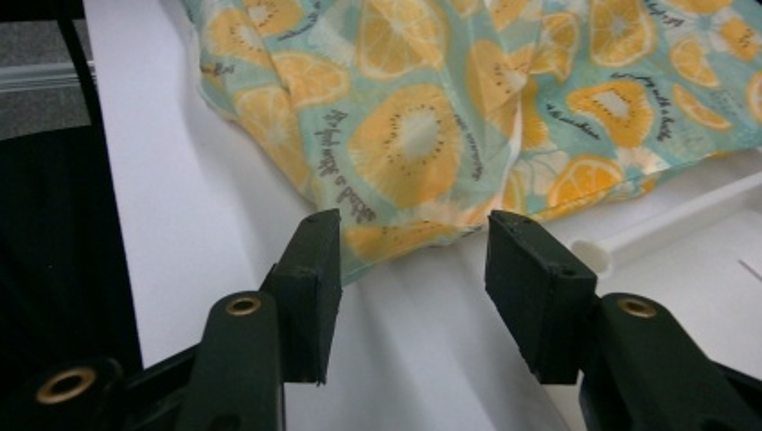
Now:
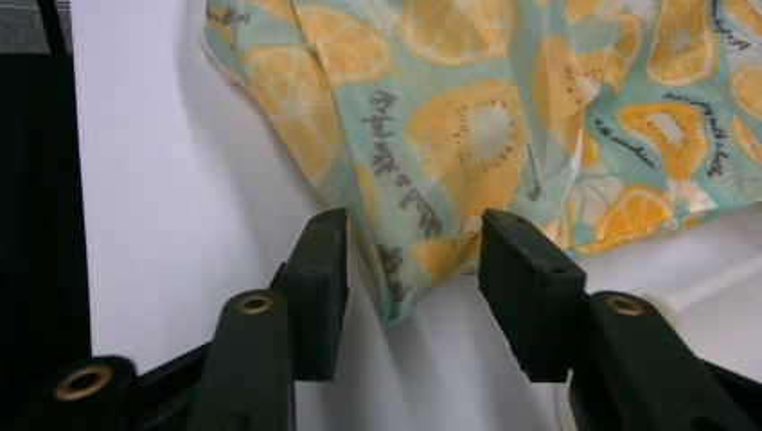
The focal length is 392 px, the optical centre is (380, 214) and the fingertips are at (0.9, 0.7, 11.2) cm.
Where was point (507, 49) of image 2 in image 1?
[444, 58]
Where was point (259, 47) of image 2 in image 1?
[243, 90]
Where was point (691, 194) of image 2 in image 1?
[644, 159]
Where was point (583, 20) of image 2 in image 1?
[511, 24]
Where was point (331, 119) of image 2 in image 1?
[299, 137]
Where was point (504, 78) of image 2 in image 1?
[435, 83]
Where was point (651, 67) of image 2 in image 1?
[595, 53]
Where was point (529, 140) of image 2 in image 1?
[469, 130]
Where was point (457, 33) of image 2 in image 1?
[397, 52]
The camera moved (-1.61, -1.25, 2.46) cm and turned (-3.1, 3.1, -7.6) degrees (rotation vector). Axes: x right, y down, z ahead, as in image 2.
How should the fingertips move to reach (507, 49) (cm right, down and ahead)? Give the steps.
Match in image 1: (444, 58)
Lens distortion: small
With the camera's turn undone = (444, 58) rotated by (3.1, -3.1, 7.6) degrees = (445, 43)
Parallax in x = 445 - 507 = -62 px
Pixels from centre = 445 - 380 = 65 px
Depth = (focal length · move right - pixels from centre · move ahead) / parallax = (392 · (-1.61) - 65 · 2.46) / (-62) = (-631.12 - 159.9) / (-62) = -791.02 / (-62) = 12.8 cm
Right of the camera = (x - centre x) · depth / focal length = (507 - 380) · 12.8 / 392 = 4.1 cm
Down from the camera = (y - centre y) · depth / focal length = (49 - 214) · 12.8 / 392 = -5.4 cm
Offset = (right, down, depth) - fingertips = (4.1, -5.4, 12.8) - (0.9, 0.7, 11.2) = (3.2, -6.1, 1.6) cm
If I closed now, would that point be between the fingertips? no
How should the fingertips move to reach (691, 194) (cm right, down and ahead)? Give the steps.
Match in image 1: (644, 159)
Lens distortion: small
With the camera's turn undone = (644, 159) rotated by (3.1, -3.1, 7.6) degrees = (622, 173)
Parallax in x = 622 - 691 = -69 px
Pixels from centre = 622 - 380 = 242 px
Depth = (focal length · move right - pixels from centre · move ahead) / parallax = (392 · (-1.61) - 242 · 2.46) / (-69) = (-631.12 - 595.32) / (-69) = -1226.44 / (-69) = 17.8 cm
Right of the camera ≈ 14.3 cm
Down from the camera ≈ -0.9 cm
Offset = (right, down, depth) - fingertips = (14.3, -0.9, 17.8) - (0.9, 0.7, 11.2) = (13.4, -1.6, 6.6) cm
If I closed now, would that point be between the fingertips? no
